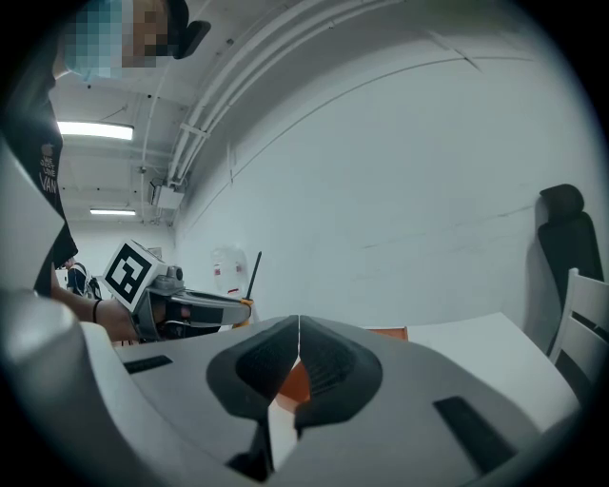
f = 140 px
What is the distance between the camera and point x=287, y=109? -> 101.2 cm.
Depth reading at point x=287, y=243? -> 99.0 cm.
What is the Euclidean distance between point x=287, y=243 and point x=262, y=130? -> 118.6 cm.
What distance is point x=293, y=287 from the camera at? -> 96.4 cm.
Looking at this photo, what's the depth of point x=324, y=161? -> 83.4 cm.
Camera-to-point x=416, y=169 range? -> 55.2 cm.
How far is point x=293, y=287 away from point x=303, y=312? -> 18.1 cm.
